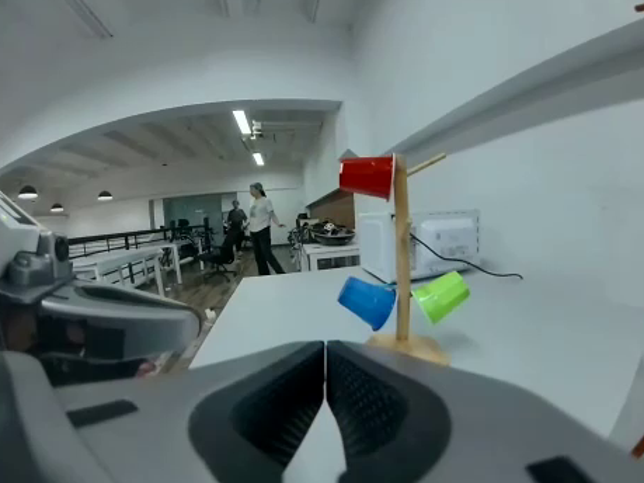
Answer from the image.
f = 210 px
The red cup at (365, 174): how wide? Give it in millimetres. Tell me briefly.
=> The width of the red cup at (365, 174) is 52 millimetres.
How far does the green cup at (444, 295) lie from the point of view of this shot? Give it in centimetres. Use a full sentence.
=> In this image, the depth of the green cup at (444, 295) is roughly 28.1 centimetres.
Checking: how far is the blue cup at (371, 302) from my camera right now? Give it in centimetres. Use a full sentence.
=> The z-distance from the camera to the blue cup at (371, 302) is 29.4 centimetres.
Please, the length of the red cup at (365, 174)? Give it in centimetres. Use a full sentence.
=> A ruler laid along the red cup at (365, 174) would read about 7.4 centimetres.
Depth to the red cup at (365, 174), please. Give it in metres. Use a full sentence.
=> In camera coordinates, the red cup at (365, 174) has a depth of 0.287 metres.
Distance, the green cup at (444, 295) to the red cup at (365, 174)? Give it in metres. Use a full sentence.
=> In the real scene, the green cup at (444, 295) and the red cup at (365, 174) are separated by 0.211 metres, point to point.
